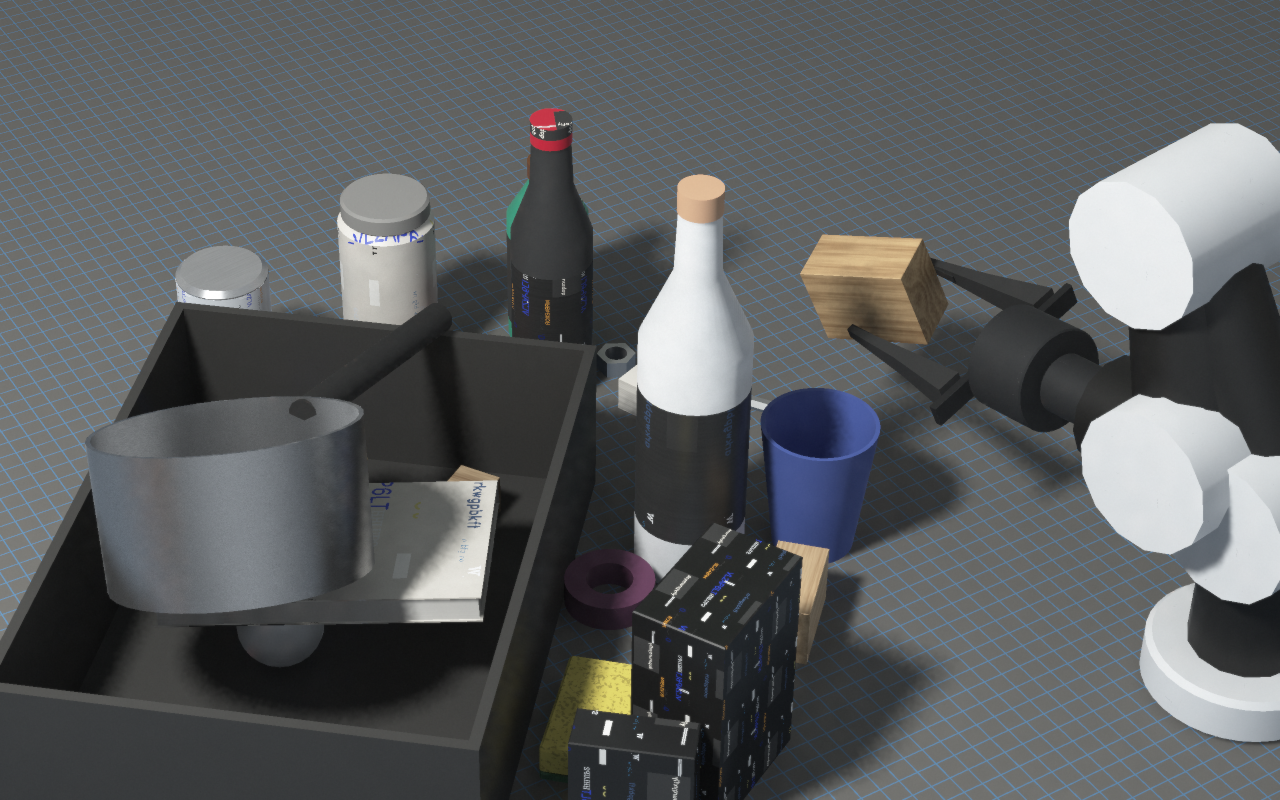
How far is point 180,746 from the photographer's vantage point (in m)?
1.54

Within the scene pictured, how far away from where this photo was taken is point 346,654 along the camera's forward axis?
5.704ft

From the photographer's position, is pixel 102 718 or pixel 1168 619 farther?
pixel 1168 619

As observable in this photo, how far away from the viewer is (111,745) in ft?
5.08

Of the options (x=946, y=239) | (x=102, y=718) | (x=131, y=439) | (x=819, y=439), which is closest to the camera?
(x=102, y=718)

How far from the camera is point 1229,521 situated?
5.273 ft

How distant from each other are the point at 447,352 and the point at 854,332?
0.28m

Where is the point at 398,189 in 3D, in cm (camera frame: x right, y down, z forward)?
(-17.5, -15.3, 191.3)

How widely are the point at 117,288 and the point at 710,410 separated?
0.59m

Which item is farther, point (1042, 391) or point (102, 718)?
point (1042, 391)

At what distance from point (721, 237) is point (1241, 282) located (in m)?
0.32

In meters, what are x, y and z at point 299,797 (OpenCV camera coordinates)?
(-0.201, 0.234, 1.551)

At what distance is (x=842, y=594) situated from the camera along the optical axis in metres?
1.80

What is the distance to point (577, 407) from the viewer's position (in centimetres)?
176.4

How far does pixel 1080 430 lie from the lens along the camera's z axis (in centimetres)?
167.2

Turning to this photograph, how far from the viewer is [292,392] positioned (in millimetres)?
1878

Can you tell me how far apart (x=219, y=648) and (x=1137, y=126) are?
3.242 feet
